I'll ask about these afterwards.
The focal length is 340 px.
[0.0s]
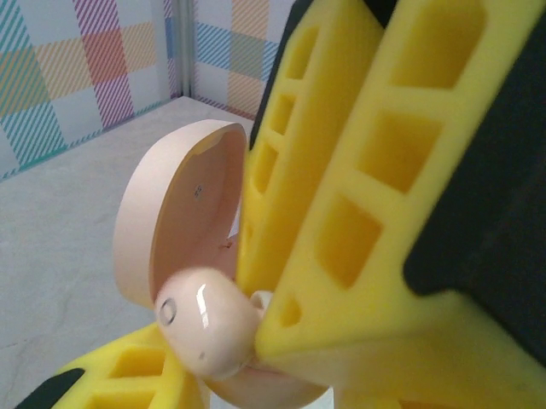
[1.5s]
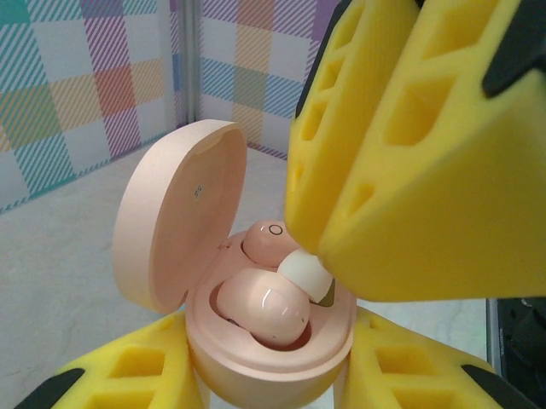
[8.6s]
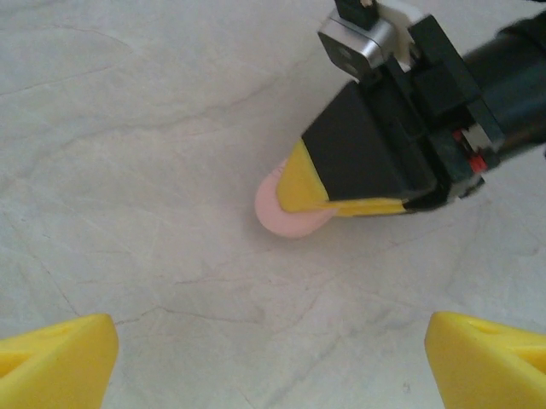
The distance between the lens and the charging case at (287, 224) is 19.8 centimeters.
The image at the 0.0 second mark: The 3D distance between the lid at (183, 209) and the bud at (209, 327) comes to 2.8 centimeters.
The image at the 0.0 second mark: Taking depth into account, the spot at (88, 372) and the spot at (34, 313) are 38.2 centimeters apart.
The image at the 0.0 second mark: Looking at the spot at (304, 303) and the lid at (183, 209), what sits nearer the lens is the spot at (304, 303).
